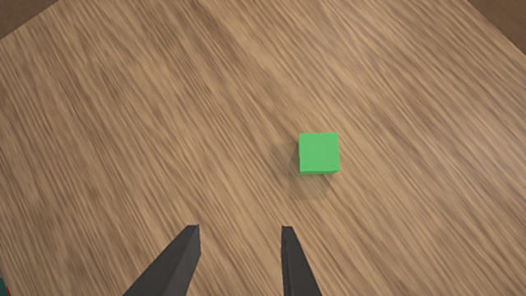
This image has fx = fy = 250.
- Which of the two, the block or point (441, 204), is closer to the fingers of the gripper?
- The block
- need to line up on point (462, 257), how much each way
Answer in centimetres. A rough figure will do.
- Right: 17 cm / down: 8 cm
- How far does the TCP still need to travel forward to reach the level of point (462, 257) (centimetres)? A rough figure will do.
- 9 cm
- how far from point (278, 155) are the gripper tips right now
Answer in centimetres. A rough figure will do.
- 15 cm
